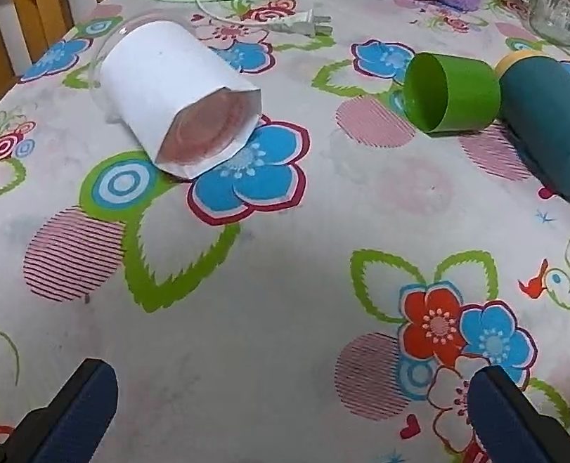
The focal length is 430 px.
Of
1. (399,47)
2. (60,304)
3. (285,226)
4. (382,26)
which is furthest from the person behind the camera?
(382,26)

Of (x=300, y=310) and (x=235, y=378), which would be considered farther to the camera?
(x=300, y=310)

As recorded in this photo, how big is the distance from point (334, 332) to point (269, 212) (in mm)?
73

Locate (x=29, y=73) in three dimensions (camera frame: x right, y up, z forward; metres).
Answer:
(-0.230, 0.144, 0.322)

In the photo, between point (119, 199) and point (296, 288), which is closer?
point (296, 288)

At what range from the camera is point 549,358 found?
0.169 metres

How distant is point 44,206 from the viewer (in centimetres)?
22.0

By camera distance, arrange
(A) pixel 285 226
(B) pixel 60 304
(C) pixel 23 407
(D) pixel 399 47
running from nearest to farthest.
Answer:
(C) pixel 23 407 < (B) pixel 60 304 < (A) pixel 285 226 < (D) pixel 399 47

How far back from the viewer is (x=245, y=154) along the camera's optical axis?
0.818 feet

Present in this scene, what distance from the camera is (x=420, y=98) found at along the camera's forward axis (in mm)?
271

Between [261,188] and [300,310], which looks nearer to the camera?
[300,310]

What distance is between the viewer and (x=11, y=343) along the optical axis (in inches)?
6.53

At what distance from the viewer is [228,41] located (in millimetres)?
348

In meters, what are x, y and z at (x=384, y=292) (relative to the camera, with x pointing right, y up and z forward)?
(0.045, -0.028, 0.192)

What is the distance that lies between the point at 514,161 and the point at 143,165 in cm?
23.6

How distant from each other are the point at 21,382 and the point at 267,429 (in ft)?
0.356

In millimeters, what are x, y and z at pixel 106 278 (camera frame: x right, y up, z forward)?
(-85, -22, 192)

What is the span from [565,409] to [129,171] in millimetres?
260

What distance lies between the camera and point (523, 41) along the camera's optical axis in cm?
40.5

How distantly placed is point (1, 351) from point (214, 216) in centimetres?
12.6

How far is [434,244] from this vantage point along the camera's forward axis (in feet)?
0.689

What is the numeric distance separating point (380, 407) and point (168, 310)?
9.9 centimetres

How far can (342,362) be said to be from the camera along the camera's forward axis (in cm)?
16.9
